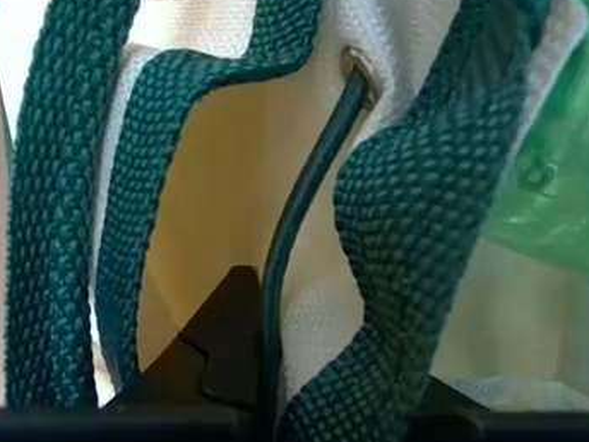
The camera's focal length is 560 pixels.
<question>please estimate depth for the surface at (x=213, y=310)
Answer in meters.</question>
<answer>Roughly 0.083 meters.</answer>
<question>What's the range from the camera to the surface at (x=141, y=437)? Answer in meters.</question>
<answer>About 0.034 meters from the camera.</answer>
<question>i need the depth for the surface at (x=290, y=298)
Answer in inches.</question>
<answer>Close to 3.5 inches.</answer>
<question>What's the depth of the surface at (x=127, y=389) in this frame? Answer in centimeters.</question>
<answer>6.1 centimeters.</answer>
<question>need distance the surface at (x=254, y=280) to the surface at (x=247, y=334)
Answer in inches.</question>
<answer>About 0.9 inches.</answer>
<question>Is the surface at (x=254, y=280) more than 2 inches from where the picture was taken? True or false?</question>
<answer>True</answer>
